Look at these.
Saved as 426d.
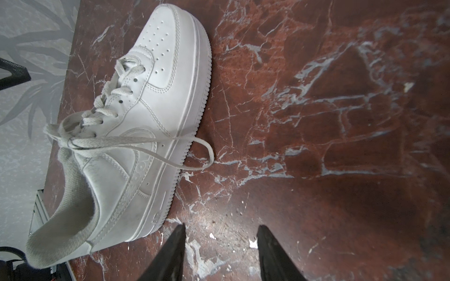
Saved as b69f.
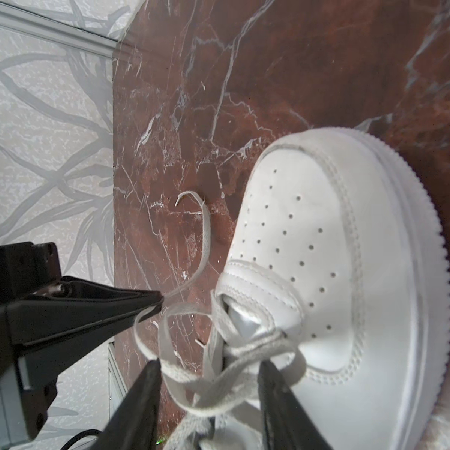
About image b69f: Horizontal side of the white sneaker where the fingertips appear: left
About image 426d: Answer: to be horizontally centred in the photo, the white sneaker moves right.
